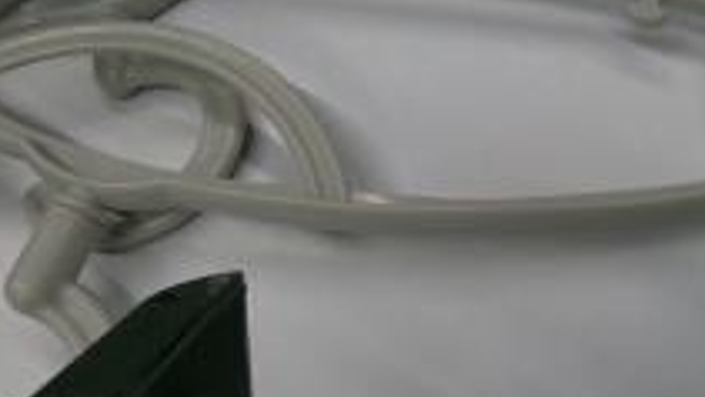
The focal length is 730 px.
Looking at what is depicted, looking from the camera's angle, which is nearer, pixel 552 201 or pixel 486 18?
pixel 552 201

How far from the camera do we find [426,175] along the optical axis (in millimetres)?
187

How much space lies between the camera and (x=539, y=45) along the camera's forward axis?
0.20 metres

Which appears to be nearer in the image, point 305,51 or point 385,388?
point 385,388

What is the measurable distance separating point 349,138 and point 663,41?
0.09 m

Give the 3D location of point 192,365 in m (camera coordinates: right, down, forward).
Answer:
(-0.017, 0.018, 0.080)

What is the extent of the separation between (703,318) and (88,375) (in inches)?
4.93

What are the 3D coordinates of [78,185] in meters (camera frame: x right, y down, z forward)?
(-0.069, -0.003, 0.198)

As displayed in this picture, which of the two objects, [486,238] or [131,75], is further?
[131,75]

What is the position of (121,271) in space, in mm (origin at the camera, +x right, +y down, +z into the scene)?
(-58, 19, 194)

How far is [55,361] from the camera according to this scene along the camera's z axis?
18.3 cm

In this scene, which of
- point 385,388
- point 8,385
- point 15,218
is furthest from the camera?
point 15,218

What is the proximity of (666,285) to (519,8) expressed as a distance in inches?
3.88

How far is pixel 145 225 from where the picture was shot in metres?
0.20

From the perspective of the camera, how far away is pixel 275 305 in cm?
17.6

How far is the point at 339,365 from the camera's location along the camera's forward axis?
6.43 inches

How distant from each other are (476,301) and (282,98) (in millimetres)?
77

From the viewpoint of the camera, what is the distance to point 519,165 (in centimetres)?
18.2

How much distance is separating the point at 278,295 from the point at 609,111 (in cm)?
9.6

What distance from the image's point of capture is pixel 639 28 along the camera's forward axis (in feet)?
0.65

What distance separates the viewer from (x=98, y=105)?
231 millimetres

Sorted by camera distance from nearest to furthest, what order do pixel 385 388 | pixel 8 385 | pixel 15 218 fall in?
pixel 385 388 < pixel 8 385 < pixel 15 218
